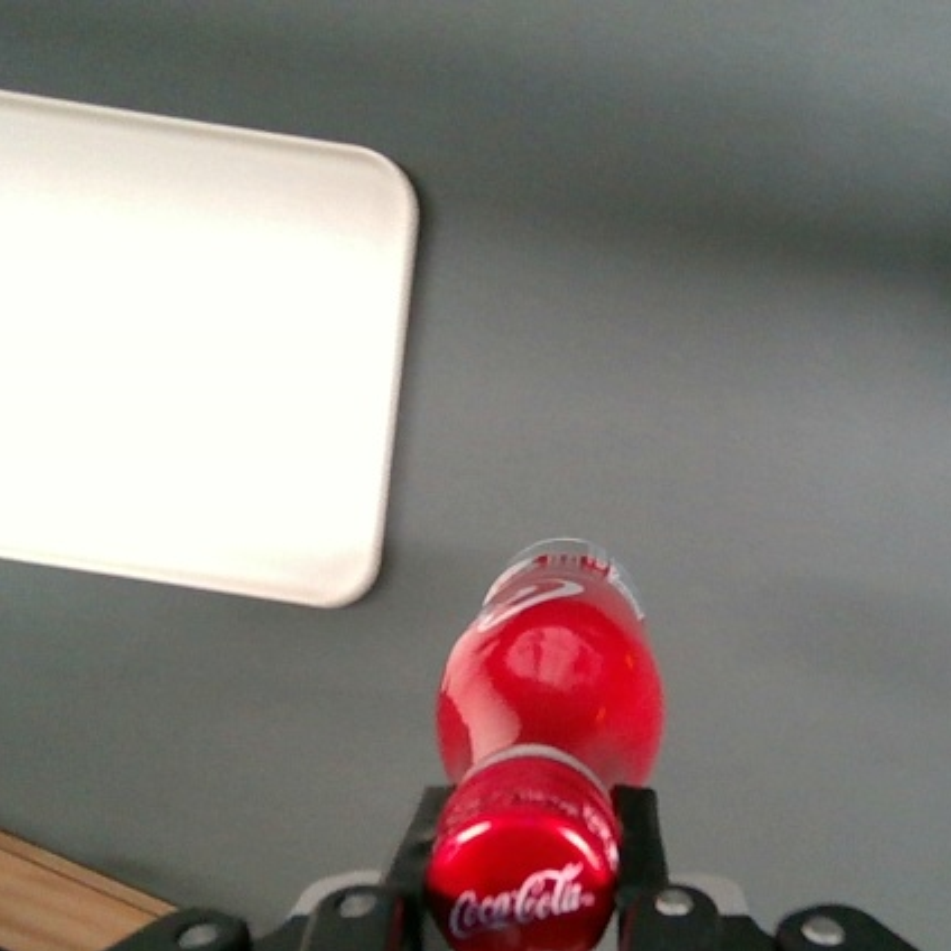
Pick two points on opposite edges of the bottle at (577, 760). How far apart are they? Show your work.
Physical size ~ 4.4 cm
Edges: (441, 751), (652, 765)
Size in pixels = sqrt((652 - 441)**2 + (765 - 751)**2) = 211 px
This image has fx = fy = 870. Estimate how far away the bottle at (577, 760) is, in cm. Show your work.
Depth = focal length * physical size / size in pixels = 870 * 4.4 / 211 = 18.1 cm
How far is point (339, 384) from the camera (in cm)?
50.8
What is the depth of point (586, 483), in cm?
52.1
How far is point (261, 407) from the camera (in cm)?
51.0
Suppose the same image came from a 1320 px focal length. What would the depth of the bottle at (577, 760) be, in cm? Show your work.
Depth = focal length * physical size / size in pixels = 1320 * 4.4 / 211 = 27.5 cm
